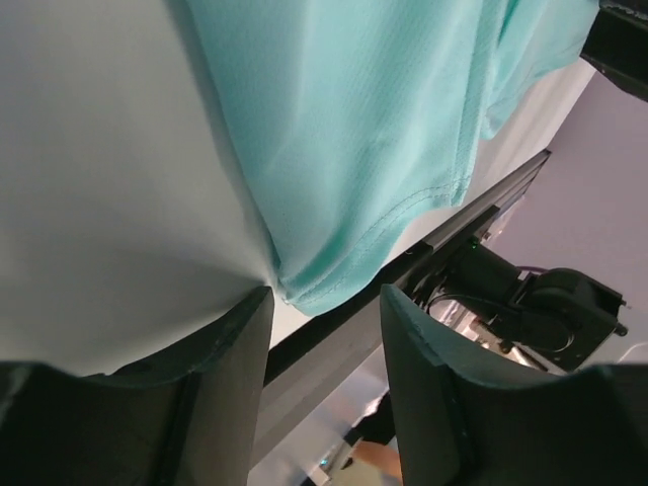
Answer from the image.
How far apart are the surface at (111, 325) and the surface at (398, 71) in real space, point to point? 101 millimetres
How far are the surface at (289, 230) and the surface at (365, 205) from each other? 32 millimetres
In this picture, how far from the camera is the surface at (449, 286)? 391 millimetres
So how far away from us is the surface at (365, 205) in this picture? 143 millimetres
